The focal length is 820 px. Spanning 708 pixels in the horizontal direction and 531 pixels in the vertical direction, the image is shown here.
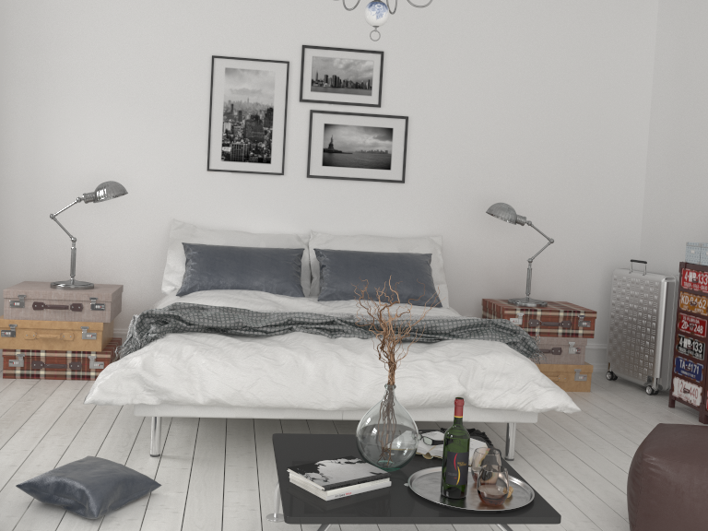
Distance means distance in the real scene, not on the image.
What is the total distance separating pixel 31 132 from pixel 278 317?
2.57 meters

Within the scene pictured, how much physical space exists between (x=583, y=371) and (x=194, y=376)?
299 cm

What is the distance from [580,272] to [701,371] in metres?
1.48

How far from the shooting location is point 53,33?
219 inches

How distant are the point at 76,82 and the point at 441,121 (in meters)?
2.60

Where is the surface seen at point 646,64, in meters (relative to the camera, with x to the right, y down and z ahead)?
(2.22, -1.53, 6.19)

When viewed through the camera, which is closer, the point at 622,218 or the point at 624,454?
the point at 624,454

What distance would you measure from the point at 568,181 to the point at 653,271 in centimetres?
91

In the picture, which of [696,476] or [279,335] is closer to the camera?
[696,476]

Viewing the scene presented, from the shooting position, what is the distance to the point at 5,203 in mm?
5615

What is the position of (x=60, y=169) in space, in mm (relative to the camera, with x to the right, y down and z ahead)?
(-2040, -670, 5649)

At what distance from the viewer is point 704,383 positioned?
4899 millimetres

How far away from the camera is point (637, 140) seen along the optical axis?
20.4ft

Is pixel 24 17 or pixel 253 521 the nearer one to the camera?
pixel 253 521

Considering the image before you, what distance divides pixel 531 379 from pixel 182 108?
10.6ft

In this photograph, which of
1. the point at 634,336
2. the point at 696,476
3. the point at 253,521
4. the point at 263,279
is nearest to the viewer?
the point at 696,476

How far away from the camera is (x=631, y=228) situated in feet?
20.6

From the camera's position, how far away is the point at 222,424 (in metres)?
4.30

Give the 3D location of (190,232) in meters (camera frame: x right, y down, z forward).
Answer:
(-1.13, -0.23, 5.62)

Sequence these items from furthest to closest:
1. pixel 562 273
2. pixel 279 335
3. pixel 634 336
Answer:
pixel 562 273 > pixel 634 336 > pixel 279 335

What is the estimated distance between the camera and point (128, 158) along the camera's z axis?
571cm

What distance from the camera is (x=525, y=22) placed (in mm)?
6030

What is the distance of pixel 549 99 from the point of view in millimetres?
6103
